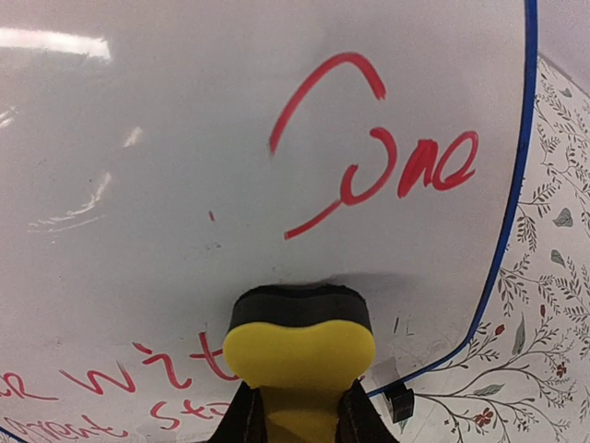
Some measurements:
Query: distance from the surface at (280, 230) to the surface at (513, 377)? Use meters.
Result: About 0.230 m
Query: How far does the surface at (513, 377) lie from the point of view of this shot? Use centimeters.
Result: About 18.0 cm
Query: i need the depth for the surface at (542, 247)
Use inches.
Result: About 8.0 in
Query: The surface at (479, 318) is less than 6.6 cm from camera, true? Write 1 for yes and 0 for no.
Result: 0
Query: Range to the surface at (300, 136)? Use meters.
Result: About 0.066 m
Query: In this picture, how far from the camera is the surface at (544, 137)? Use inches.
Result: About 9.0 in
